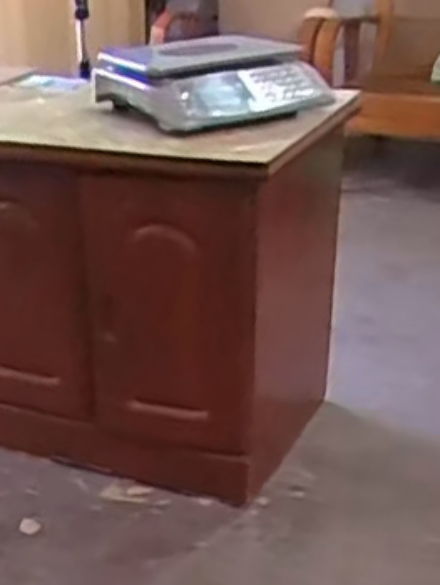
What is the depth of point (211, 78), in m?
1.772
